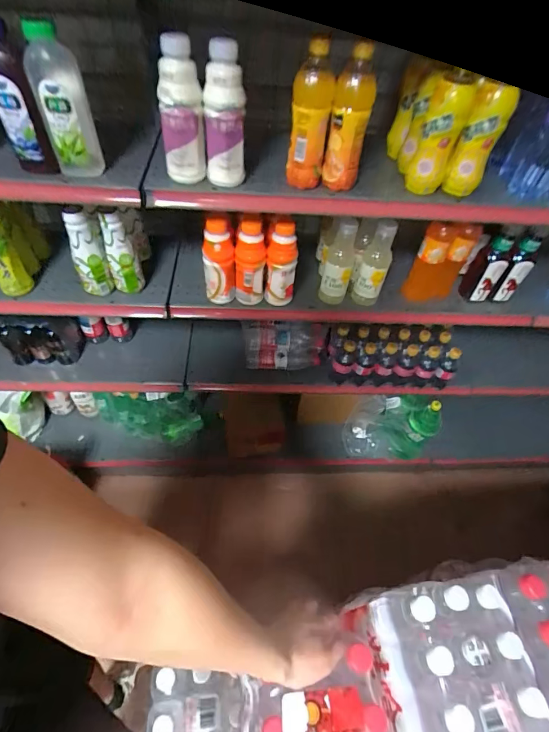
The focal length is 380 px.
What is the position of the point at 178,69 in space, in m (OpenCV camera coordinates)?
(-0.138, -0.429, 0.546)

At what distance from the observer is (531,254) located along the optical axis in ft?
2.742

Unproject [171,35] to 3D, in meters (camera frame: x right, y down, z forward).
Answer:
(-0.144, -0.460, 0.526)

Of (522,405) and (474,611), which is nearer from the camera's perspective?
(474,611)

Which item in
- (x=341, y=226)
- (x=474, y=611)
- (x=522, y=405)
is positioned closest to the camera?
(x=474, y=611)

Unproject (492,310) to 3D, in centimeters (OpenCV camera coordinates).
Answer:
(55.2, -14.1, 95.7)

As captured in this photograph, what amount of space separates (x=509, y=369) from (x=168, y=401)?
1132mm

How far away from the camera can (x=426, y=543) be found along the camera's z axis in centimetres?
168.7

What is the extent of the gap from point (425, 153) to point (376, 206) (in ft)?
0.365

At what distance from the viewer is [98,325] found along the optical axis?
1.153m

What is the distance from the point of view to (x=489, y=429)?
6.742 ft

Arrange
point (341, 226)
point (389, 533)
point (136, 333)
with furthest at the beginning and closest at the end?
point (389, 533) > point (136, 333) > point (341, 226)

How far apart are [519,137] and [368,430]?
970mm

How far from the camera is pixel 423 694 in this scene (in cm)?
50.7

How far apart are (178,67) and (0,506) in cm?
60.5

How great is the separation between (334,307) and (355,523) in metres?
1.248

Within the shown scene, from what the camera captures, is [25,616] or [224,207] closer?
[25,616]

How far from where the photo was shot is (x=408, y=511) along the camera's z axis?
67.58 inches

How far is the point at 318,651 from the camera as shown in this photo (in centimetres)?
46.1

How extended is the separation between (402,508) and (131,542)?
168.0 centimetres

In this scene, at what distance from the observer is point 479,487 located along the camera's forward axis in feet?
5.200

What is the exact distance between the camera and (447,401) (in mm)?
2138

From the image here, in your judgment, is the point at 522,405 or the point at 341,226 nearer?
the point at 341,226
